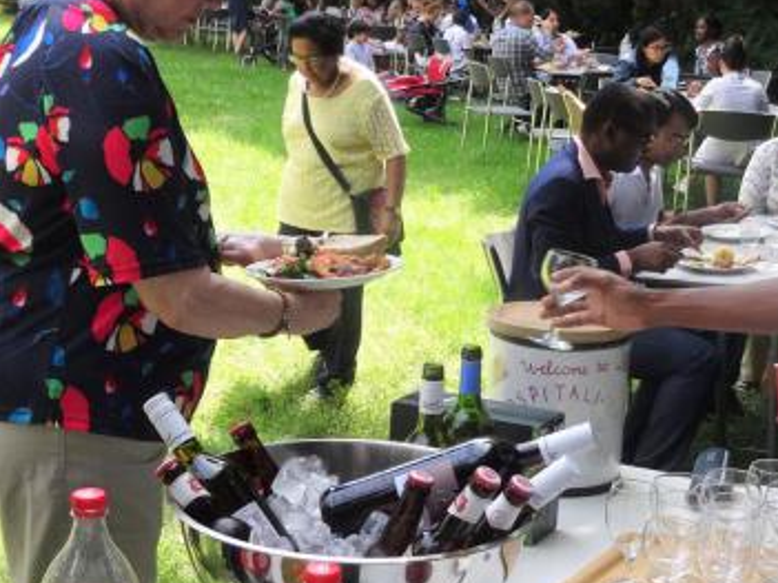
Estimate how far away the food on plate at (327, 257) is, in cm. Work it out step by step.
Edge pixels: (261, 264), (392, 260)
Actual size ≈ 35.1 cm
Size in the image = √((392 - 261)² + (264 - 260)²) = 131 px
Focal length ≈ 1340 px
Depth = focal length × actual size / size in the image = 1340 × 35.1 / 131 = 359.0 cm
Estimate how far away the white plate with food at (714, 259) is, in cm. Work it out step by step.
Edge pixels: (679, 262), (759, 265)
Actual size ≈ 33.5 cm
Size in the image = √((759 - 679)² + (265 - 262)²) = 80 px
Depth = focal length × actual size / size in the image = 1340 × 33.5 / 80 = 561.1 cm
